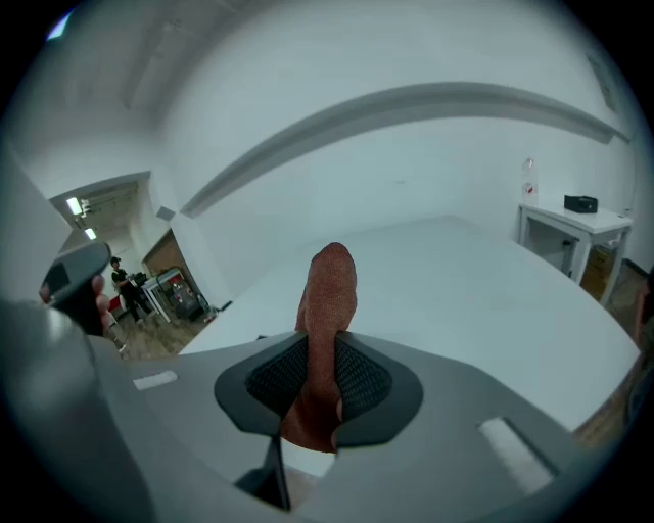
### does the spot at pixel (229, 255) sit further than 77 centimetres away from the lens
yep

